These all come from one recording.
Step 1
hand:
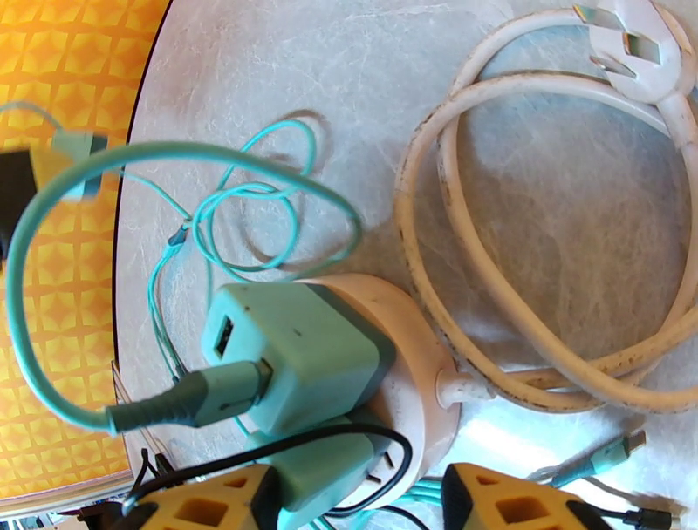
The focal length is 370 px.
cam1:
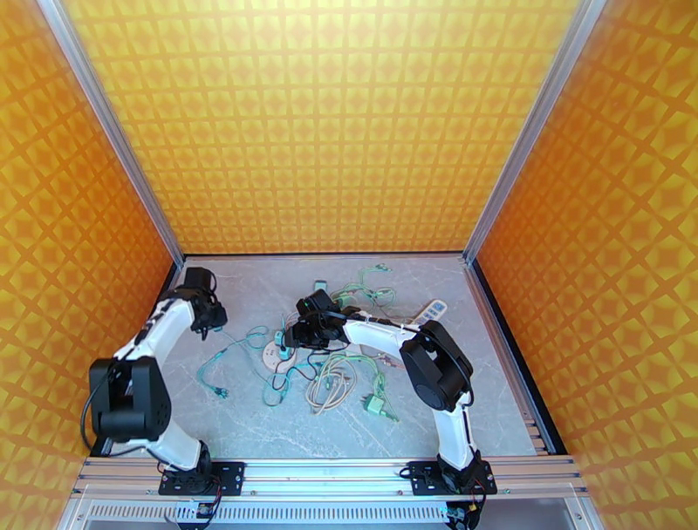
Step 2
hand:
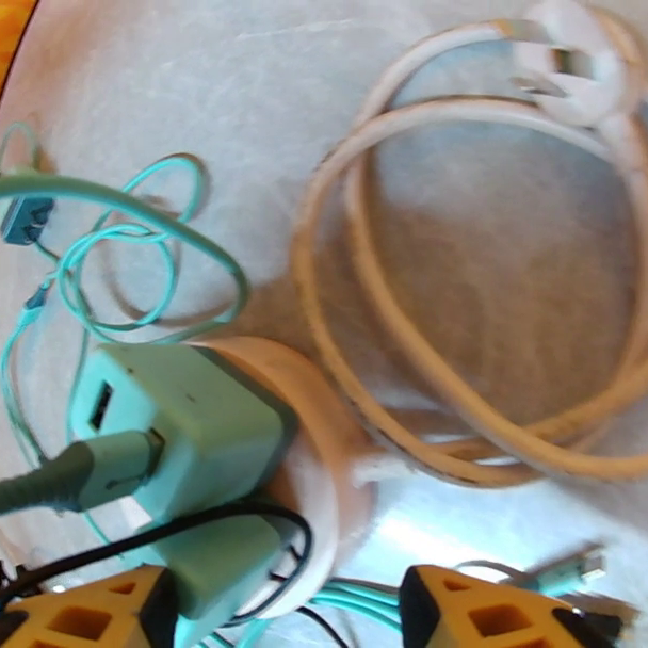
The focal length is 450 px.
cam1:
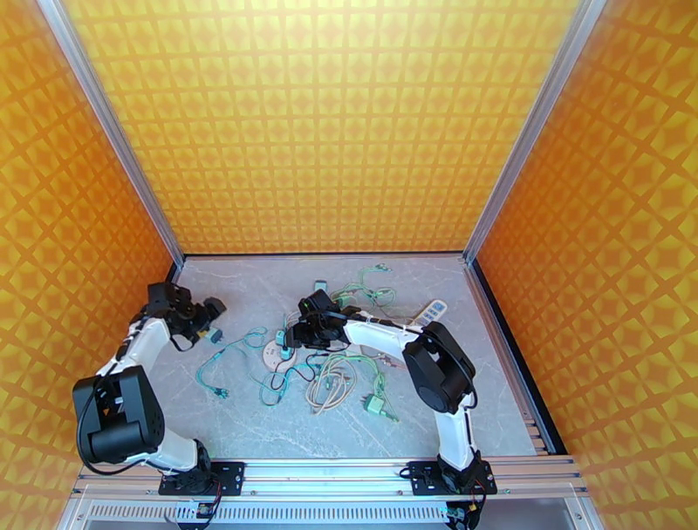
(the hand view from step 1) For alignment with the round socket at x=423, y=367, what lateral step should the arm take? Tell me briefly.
Estimate: 1.8 centimeters right.

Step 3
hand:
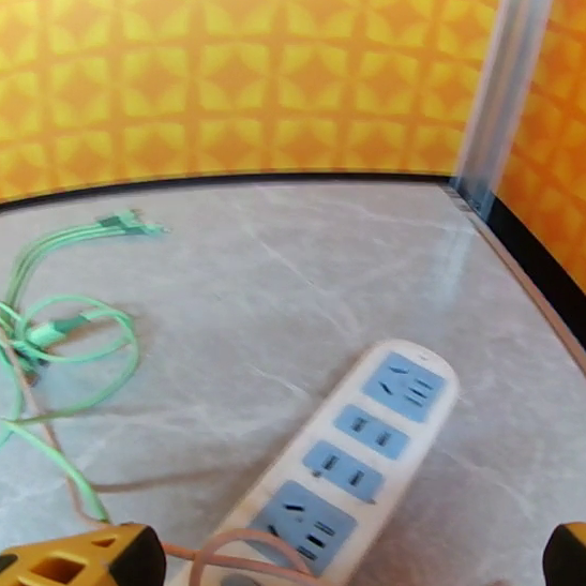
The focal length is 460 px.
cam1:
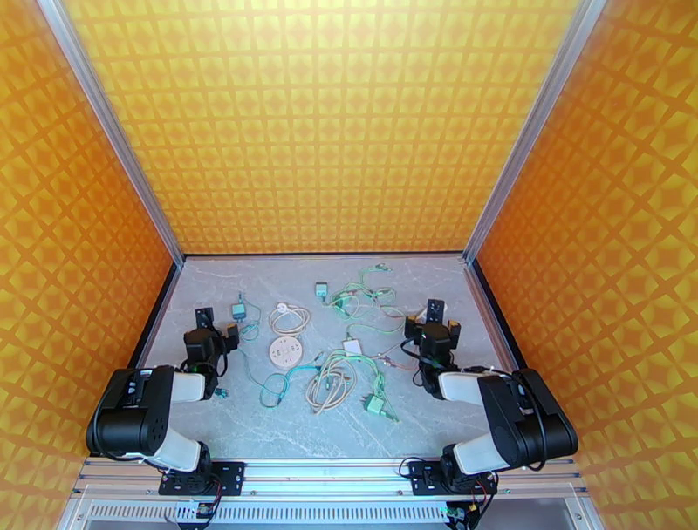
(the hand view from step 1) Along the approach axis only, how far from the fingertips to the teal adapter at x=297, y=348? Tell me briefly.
The teal adapter at x=297, y=348 is 1.7 centimeters ahead.

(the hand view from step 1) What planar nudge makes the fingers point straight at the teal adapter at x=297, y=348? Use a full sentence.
Move 1.8 centimeters left and 2.8 centimeters up to align with the teal adapter at x=297, y=348.

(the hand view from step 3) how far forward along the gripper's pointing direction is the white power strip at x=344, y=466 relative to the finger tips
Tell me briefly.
7.5 centimeters from the fingertips.

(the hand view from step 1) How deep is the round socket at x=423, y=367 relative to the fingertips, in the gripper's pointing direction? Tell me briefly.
About 3.6 centimeters.

